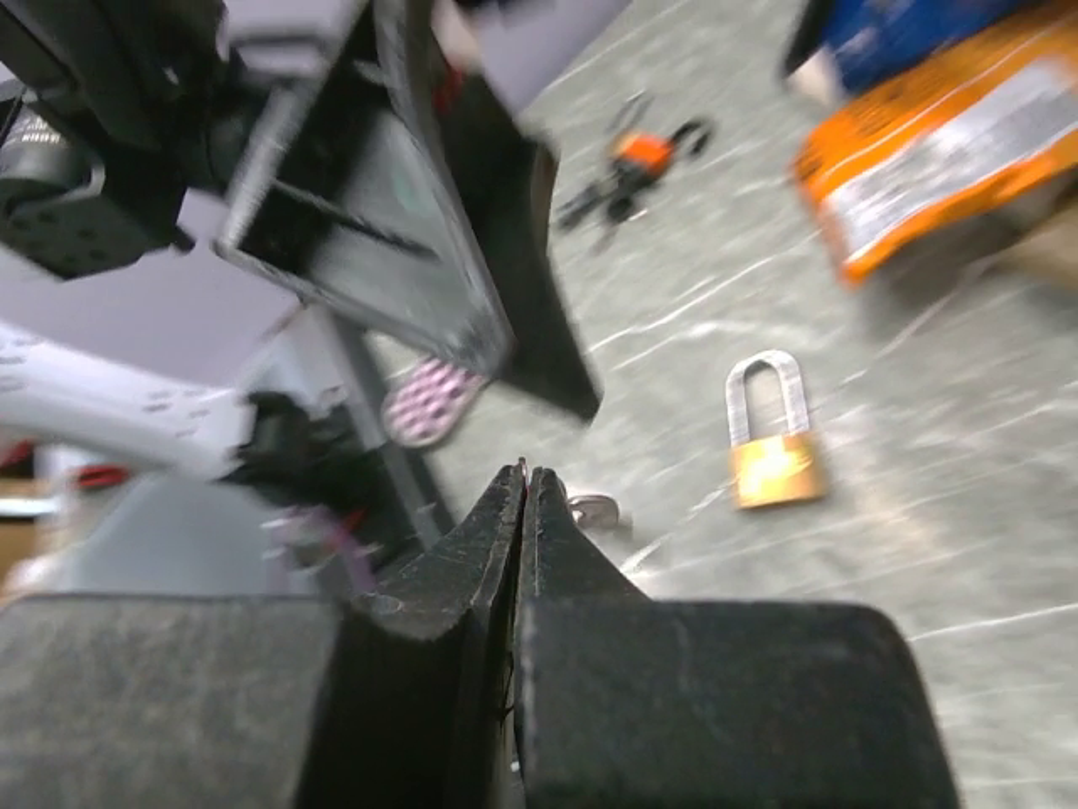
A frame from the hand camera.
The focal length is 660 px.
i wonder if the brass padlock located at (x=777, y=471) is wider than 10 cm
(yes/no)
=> no
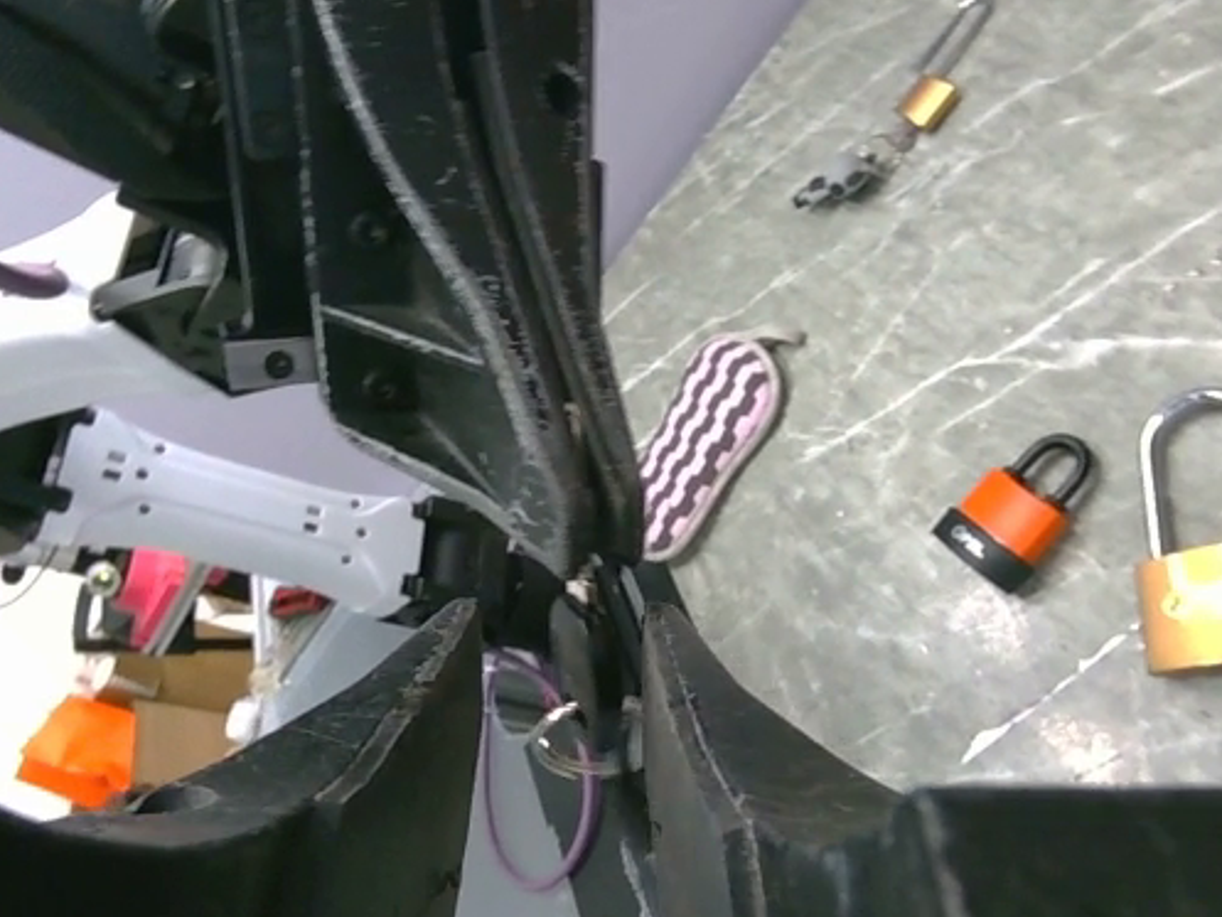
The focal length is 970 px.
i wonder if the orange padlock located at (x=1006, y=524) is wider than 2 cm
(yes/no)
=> yes
